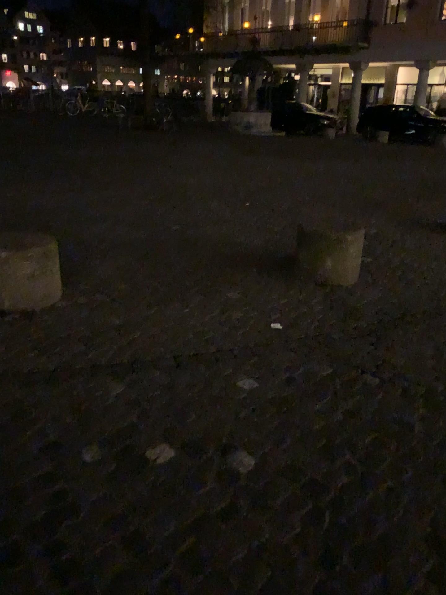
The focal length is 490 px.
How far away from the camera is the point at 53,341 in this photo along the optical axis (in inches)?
108

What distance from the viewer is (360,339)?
2865 millimetres

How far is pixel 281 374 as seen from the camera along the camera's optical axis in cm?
247

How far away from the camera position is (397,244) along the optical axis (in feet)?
14.9

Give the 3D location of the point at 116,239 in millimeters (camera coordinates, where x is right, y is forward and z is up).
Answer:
(-965, 4484, 470)

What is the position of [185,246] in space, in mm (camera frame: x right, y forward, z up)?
(-320, 4340, 393)

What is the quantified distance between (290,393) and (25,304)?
1.77 meters

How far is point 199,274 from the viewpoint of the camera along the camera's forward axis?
12.2 feet

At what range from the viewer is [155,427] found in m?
2.02

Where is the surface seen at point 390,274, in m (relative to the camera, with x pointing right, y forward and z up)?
(1.32, 3.85, 0.13)

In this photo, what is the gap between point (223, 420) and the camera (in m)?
2.08

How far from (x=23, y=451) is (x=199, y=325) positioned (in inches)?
51.6

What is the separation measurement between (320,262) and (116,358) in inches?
66.8

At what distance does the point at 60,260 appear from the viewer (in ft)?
12.9

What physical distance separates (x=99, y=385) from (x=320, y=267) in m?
1.90

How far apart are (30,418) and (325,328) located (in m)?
1.74

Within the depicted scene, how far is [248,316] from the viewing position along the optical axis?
309 centimetres
